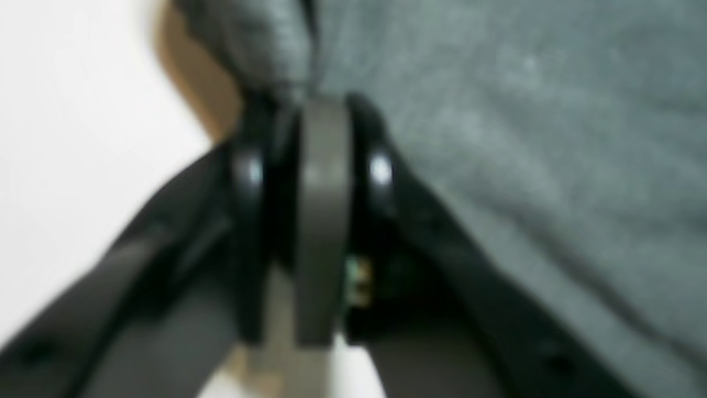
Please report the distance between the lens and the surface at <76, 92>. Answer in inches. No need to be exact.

5 inches.

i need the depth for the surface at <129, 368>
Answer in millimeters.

68 millimeters.

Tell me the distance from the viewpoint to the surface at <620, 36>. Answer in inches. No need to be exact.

6 inches.

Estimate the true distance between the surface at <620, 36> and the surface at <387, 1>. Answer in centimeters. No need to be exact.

6 centimeters.

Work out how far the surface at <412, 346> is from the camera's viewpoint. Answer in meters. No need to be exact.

0.09 meters.

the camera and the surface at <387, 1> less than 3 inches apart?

No.

